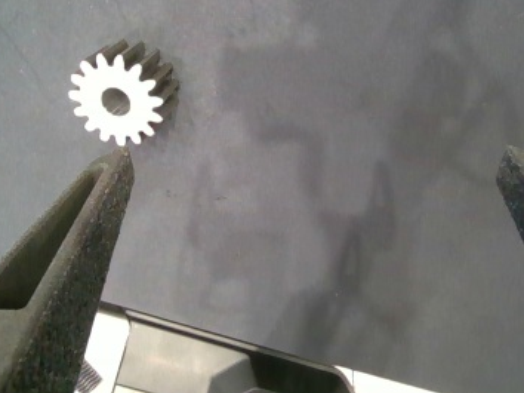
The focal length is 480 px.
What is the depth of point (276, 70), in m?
0.259
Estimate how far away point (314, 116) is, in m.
0.270
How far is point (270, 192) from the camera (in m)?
0.299
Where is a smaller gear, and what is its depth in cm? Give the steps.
Pixel: (125, 97)
Edges: (99, 51), (150, 136)
Apparent size = sqrt((150 - 99)^2 + (136 - 51)^2) = 99 px
Real size: about 4.9 cm
Depth = focal length * real size / apparent size = 480 * 4.9 / 99 = 23.8 cm
